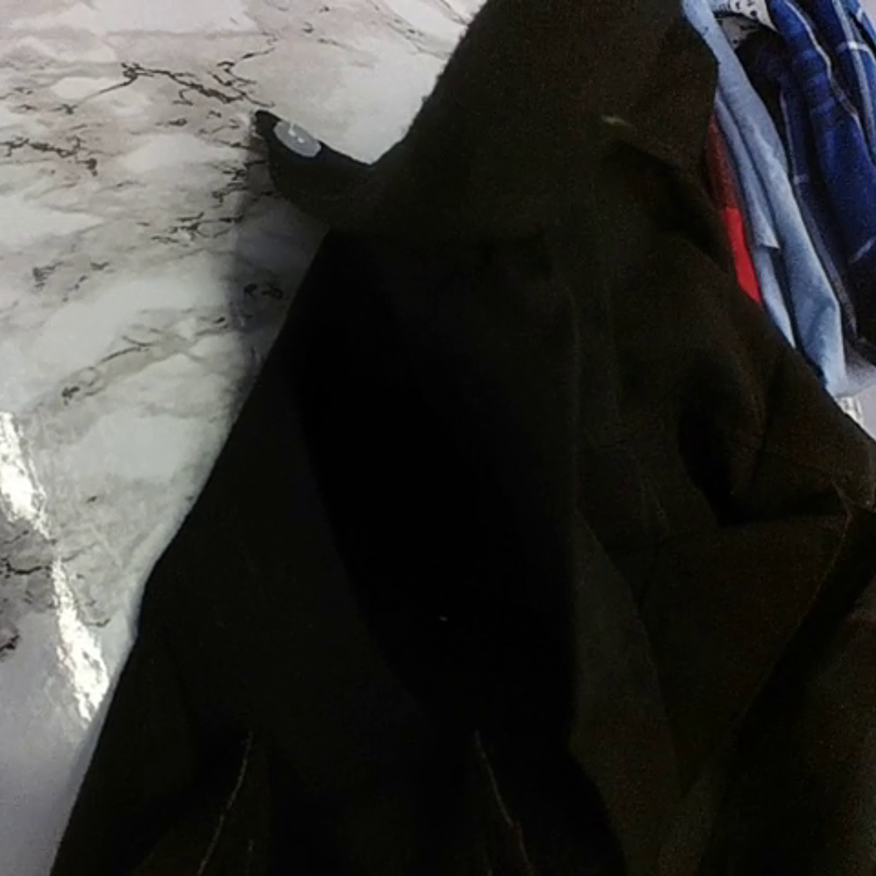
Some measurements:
* **the white button lateral displacement from the gripper axis:** Left 0.017 m
* **the white button above/below tool axis (wrist cam):** Up 0.099 m
* **sideways offset of the black cloth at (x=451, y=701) from fingertips:** Right 0.016 m
* **forward gap from the gripper tips along the tool axis to the white button:** 0.085 m
